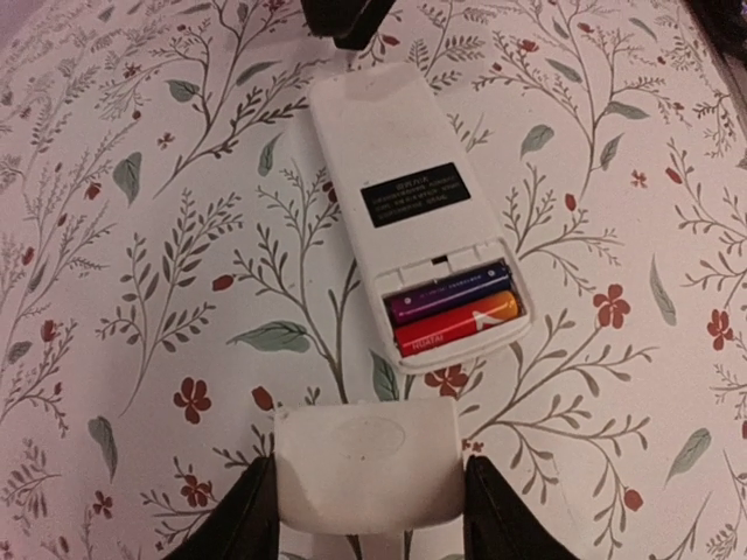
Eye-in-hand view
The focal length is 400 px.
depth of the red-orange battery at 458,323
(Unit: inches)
5.0in

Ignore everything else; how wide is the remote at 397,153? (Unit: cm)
5.1cm

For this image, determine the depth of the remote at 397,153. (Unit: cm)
14.7cm

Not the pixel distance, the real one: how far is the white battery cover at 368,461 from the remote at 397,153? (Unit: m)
0.108m

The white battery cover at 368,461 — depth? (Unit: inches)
3.6in

